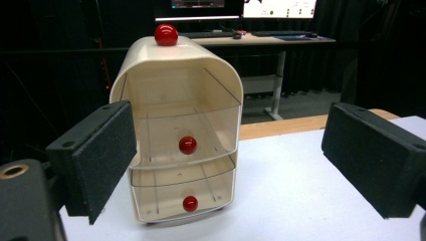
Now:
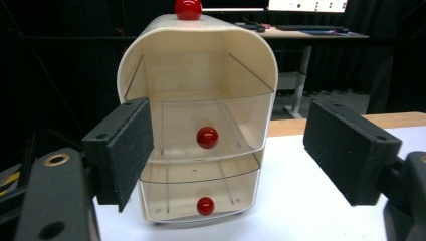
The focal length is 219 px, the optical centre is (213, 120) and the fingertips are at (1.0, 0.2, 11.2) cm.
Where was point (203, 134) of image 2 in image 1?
[184, 142]
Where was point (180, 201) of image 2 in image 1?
[168, 202]
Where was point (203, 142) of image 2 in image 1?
[184, 149]
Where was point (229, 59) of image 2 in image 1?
[205, 74]
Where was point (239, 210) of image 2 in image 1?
[220, 206]
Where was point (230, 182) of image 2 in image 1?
[211, 181]
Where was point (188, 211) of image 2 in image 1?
[175, 210]
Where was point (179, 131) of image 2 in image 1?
[163, 139]
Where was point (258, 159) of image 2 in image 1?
[233, 160]
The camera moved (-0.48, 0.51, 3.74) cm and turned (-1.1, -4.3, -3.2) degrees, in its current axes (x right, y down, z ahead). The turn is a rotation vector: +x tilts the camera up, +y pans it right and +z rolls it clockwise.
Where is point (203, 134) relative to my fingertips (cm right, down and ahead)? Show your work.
In image 1: (184, 142)
Lens distortion: small
Corrected for the turn = (184, 142) rotated by (1.1, 4.3, 3.2) degrees = (200, 136)
Parallax in x = 200 - 203 = -3 px, too small to triangulate
Depth by eye: about 16.6 cm
Right of the camera = (x - centre x) * depth / focal length = (203 - 213) * 16.6 / 219 = -0.8 cm
Down from the camera = (y - centre y) * depth / focal length = (134 - 120) * 16.6 / 219 = 1.1 cm
Offset = (right, down, depth) - fingertips = (-0.8, 1.1, 16.6) - (1.0, 0.2, 11.2) = (-1.8, 0.9, 5.4) cm
Is that point where the fingertips would close? no
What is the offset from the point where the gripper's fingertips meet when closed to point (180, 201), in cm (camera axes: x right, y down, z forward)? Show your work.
In image 1: (168, 202)
Lens distortion: small
Corrected for the turn = (168, 202) rotated by (1.1, 4.3, 3.2) degrees = (181, 194)
Parallax in y = 194 - 201 = -7 px, too small to triangulate
Depth by eye: about 22.3 cm
Right of the camera = (x - centre x) * depth / focal length = (180 - 213) * 22.3 / 219 = -3.4 cm
Down from the camera = (y - centre y) * depth / focal length = (201 - 120) * 22.3 / 219 = 8.2 cm
Offset = (right, down, depth) - fingertips = (-3.4, 8.2, 22.3) - (1.0, 0.2, 11.2) = (-4.4, 8.0, 11.1) cm
Is that point where the fingertips would close? no
